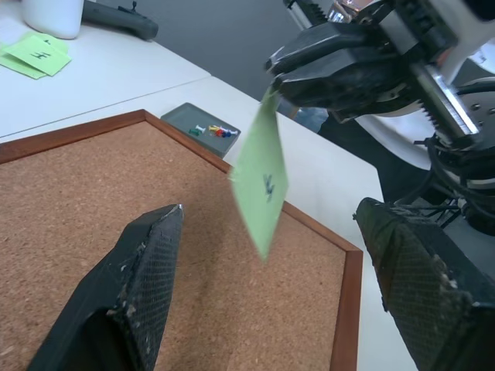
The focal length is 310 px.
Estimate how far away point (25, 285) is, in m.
0.155
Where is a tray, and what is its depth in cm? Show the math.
Pixel: (183, 117)
Endpoints: (174, 108), (232, 145)
Size in the image = √((232 − 174)² + (145 − 108)²) = 69 px
Actual size ≈ 9.5 cm
Distance = focal length × actual size ÷ size in the image = 310 × 9.5 ÷ 69 = 42.7 cm
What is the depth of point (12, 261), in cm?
16.1
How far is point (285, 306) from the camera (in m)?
0.220
